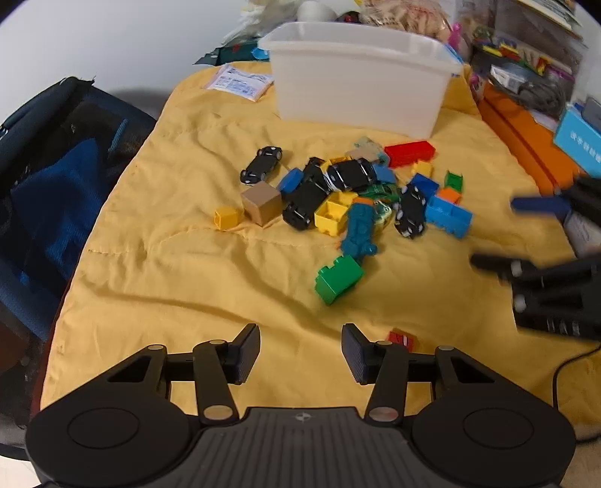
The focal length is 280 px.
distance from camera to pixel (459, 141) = 36 centimeters.
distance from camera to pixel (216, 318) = 21 centimeters.
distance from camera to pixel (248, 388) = 19 centimeters.
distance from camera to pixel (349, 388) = 19 centimeters.
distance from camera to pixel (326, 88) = 33 centimeters.
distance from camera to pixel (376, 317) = 22 centimeters.
